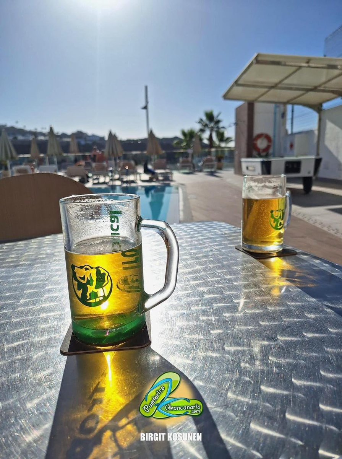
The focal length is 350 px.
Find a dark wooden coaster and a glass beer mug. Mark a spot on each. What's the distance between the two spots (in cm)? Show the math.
Dark wooden coaster: pixel (89, 349), depth ≈ 34.8 cm
Glass beer mug: pixel (110, 265), depth ≈ 34.3 cm
Offset in the image plane ≈ 8.7 cm
Depth offset = 34.8 - 34.3 = 0.5 cm
Straight-line distance = √(offset in the image plane² + depth offset²) = √(8.7² + 0.5²) = 8.7 cm
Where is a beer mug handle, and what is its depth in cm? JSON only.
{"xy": [169, 262], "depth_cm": 36.3}
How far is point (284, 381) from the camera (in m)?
0.295
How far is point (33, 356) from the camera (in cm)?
34.1
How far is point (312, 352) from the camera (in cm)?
33.1
